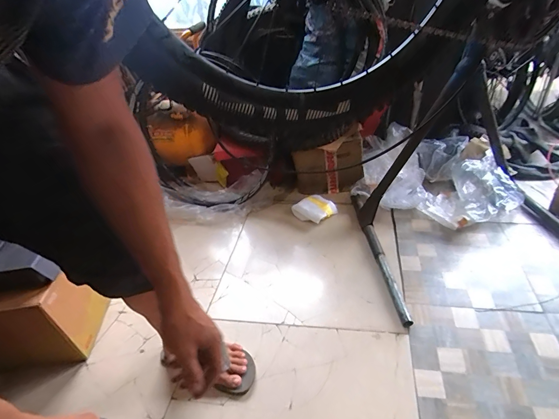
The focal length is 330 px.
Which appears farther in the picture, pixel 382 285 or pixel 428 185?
pixel 428 185

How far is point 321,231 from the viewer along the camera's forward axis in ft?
4.157

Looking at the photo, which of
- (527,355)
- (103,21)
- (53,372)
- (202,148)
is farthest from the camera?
(202,148)

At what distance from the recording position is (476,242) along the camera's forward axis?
110.6 cm

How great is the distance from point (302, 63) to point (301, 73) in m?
0.038

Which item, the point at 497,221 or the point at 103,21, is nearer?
the point at 103,21

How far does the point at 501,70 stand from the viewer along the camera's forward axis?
133.8cm

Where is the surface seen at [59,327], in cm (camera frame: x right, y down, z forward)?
(-53.2, 29.0, 86.6)

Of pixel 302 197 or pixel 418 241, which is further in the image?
pixel 302 197

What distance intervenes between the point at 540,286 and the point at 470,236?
0.262 m

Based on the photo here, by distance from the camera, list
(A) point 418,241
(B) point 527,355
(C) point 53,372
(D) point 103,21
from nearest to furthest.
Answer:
(D) point 103,21 → (B) point 527,355 → (C) point 53,372 → (A) point 418,241

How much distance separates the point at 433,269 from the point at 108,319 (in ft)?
3.364

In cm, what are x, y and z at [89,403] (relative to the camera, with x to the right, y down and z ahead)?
(-45.5, 47.1, 85.0)

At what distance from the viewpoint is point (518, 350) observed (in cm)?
81.5

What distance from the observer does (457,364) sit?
31.51 inches

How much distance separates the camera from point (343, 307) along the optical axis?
3.215 ft

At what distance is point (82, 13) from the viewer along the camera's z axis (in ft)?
0.870

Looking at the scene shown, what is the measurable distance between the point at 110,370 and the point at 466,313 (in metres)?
0.998

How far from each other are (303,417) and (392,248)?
2.012 ft

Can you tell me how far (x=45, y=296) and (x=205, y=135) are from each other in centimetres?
81.3

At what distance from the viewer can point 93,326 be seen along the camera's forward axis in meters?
0.992

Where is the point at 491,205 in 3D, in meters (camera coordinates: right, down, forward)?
(0.795, -0.013, 1.144)

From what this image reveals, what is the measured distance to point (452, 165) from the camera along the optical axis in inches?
52.97
